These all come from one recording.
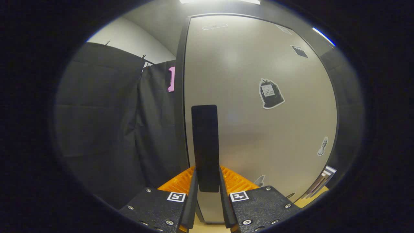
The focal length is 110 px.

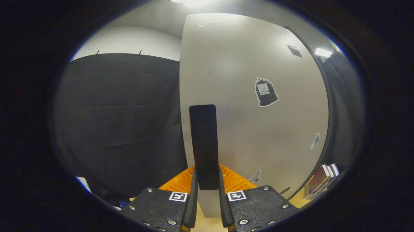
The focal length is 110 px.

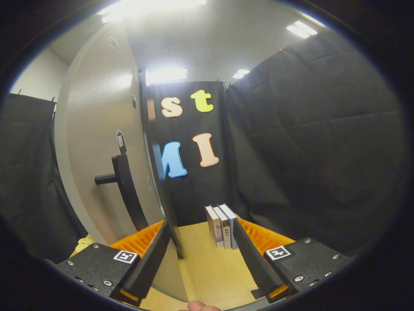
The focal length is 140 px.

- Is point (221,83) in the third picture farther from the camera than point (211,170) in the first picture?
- yes
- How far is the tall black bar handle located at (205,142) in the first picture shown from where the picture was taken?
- 118 millimeters
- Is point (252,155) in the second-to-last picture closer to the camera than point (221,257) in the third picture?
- yes
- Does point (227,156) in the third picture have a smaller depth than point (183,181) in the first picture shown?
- no
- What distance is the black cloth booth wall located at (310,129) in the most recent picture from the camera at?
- 572 millimeters
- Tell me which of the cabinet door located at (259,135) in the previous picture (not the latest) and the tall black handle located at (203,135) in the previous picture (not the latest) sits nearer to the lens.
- the tall black handle
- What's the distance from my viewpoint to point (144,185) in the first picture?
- 692 millimeters
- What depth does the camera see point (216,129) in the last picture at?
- 1187 millimeters
